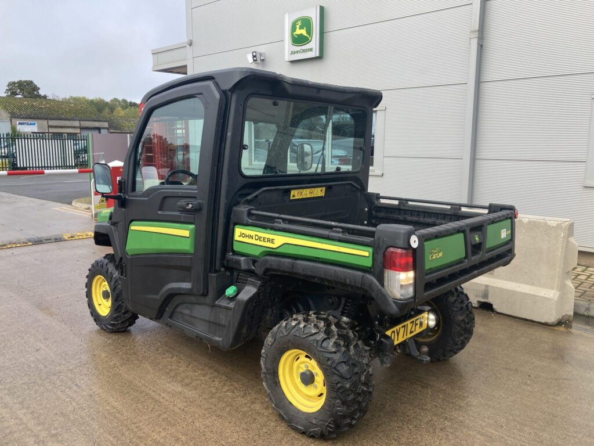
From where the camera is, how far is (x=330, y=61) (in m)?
9.71

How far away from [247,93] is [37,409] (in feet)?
8.42

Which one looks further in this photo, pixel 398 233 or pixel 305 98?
pixel 305 98

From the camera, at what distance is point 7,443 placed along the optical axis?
2982mm

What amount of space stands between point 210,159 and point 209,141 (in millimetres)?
124

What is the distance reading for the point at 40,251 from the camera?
812cm

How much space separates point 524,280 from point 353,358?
9.95 feet

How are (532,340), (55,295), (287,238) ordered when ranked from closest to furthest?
1. (287,238)
2. (532,340)
3. (55,295)

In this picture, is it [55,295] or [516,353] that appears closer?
[516,353]

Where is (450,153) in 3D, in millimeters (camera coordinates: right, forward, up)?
(2507, 8086, 1142)

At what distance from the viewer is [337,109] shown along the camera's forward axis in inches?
159

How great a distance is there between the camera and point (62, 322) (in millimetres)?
4996

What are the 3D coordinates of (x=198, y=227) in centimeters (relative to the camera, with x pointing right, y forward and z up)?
(-70, 350, -3)

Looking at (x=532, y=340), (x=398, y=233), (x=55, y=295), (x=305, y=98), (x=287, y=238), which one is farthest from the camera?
(x=55, y=295)

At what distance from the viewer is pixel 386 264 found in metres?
2.63

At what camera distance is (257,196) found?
3566 mm

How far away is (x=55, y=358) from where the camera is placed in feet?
13.6

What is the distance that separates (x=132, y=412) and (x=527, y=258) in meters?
4.04

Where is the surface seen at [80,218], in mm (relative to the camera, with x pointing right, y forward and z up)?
(-5070, 11578, 115)

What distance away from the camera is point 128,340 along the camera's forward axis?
4559 mm

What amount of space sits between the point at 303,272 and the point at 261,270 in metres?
0.36

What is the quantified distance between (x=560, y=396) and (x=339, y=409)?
1.80 m

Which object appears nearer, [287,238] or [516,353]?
[287,238]
